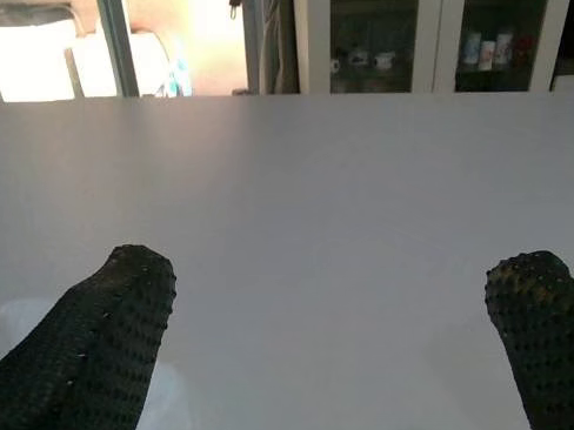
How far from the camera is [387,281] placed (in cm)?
23.4

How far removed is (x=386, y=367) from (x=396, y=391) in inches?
0.50

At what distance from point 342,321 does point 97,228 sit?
0.181m

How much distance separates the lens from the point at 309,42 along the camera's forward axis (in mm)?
1081

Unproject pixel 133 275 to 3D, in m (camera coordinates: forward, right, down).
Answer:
(0.084, -0.027, 0.011)

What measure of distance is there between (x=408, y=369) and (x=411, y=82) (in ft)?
3.486

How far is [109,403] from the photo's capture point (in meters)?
0.071

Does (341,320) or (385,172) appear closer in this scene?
(341,320)

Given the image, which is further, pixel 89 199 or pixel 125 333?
pixel 89 199

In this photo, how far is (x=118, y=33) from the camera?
1.290m

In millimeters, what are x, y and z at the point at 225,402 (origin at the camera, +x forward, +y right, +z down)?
(173, -23, 69)

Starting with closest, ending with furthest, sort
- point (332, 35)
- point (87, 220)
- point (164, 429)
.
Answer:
point (164, 429) → point (87, 220) → point (332, 35)

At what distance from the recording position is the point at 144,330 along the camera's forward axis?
0.273 ft

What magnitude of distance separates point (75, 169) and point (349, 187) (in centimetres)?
23.7

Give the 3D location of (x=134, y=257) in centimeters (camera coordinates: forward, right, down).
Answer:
(9.1, -2.9, 0.8)

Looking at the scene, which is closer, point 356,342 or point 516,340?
point 516,340

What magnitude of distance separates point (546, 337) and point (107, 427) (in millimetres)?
72

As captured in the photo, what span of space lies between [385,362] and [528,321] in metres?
0.105

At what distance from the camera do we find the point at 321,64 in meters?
1.101

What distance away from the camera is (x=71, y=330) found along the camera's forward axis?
6.8 centimetres

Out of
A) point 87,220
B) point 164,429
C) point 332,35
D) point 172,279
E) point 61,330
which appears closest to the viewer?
point 61,330

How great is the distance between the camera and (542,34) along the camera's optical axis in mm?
1070

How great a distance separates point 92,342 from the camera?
0.067 m
